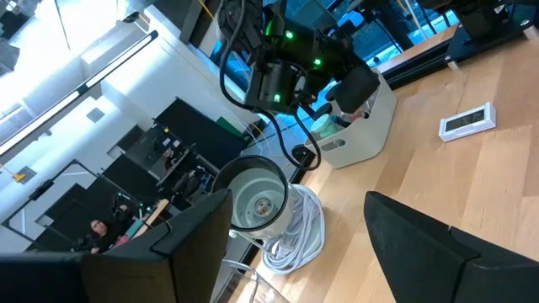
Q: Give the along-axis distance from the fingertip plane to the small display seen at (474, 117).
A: 10.0 inches
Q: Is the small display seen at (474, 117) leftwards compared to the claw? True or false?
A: False
